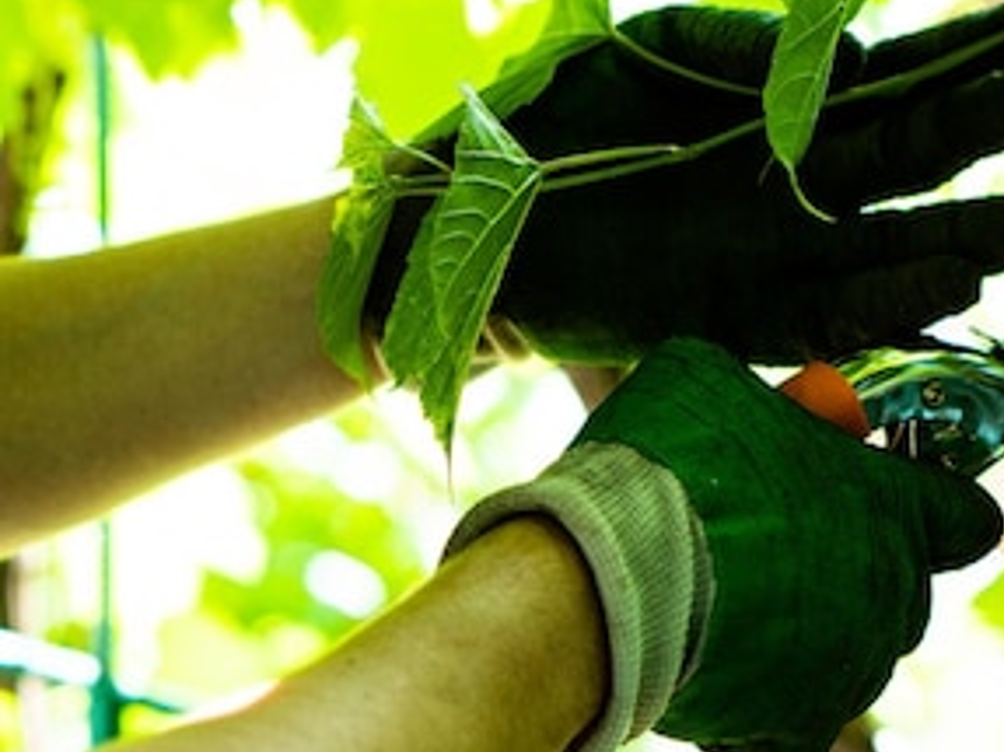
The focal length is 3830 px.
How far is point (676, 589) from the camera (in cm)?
99.9
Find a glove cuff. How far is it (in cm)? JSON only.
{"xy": [624, 578], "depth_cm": 98.4}
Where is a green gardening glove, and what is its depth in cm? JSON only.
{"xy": [743, 194], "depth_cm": 116.7}
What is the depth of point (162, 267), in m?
1.255
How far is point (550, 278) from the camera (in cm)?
120.8
